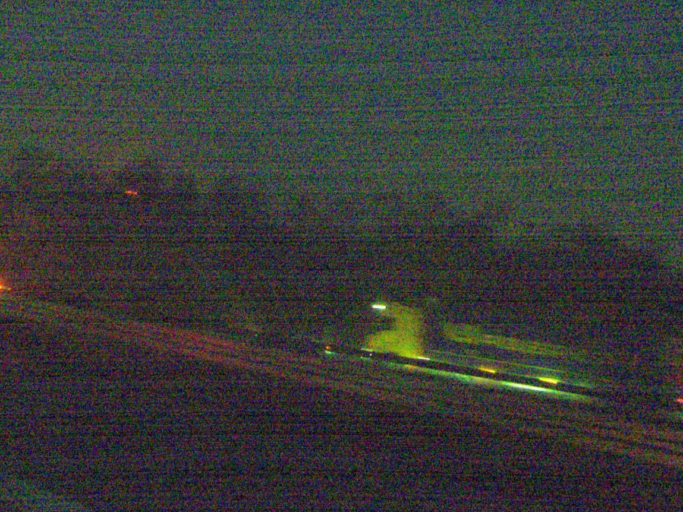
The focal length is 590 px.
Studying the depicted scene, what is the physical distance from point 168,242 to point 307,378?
43.6 metres

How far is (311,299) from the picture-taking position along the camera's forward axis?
48.3 m

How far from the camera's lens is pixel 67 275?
46.4 metres

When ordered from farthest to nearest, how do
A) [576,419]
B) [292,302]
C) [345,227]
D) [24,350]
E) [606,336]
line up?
[345,227] > [292,302] > [606,336] > [24,350] > [576,419]

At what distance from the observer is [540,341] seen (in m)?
30.6

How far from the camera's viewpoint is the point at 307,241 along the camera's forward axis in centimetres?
4725

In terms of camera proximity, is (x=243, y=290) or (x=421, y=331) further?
(x=243, y=290)

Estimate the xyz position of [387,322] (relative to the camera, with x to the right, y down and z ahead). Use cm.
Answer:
(228, 328, 3085)

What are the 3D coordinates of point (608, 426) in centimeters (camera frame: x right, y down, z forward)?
(223, 139, 531)

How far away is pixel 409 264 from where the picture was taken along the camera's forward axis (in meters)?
46.5

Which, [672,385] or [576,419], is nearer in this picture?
[576,419]

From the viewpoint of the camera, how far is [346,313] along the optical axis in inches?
1842

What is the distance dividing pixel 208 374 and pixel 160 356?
0.74 m

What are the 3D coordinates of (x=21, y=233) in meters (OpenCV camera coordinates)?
(-29.95, -2.07, 51.50)

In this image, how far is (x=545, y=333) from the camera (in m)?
30.6

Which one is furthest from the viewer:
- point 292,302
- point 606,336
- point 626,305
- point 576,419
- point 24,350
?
point 292,302

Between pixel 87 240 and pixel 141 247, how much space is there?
8.36 m

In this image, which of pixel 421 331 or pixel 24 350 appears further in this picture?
pixel 421 331

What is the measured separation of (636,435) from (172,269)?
45.0 meters

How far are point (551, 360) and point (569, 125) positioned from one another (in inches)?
1227

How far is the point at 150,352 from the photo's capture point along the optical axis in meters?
8.01

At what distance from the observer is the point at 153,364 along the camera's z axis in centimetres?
803

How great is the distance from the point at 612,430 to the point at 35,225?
56.5 meters
